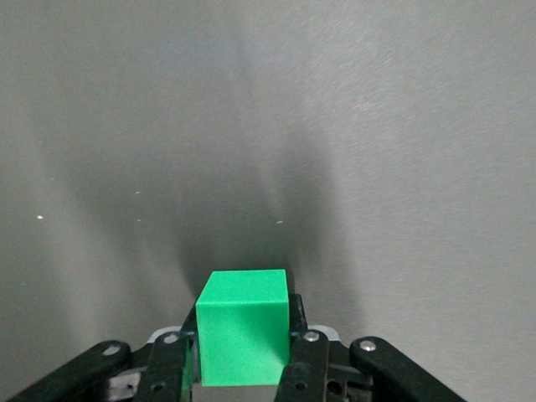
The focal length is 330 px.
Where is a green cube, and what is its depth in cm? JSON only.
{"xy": [243, 305], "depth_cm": 12.0}
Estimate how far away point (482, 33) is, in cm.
13.6
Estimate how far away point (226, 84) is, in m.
0.150
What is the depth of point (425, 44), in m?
0.139
